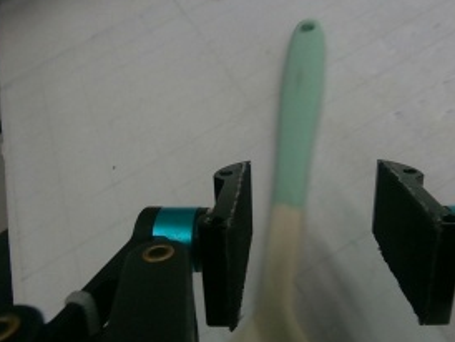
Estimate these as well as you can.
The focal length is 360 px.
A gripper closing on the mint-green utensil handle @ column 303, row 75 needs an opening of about 1.7 centimeters.
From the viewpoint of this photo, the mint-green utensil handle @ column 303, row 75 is 16.8 centimeters away.
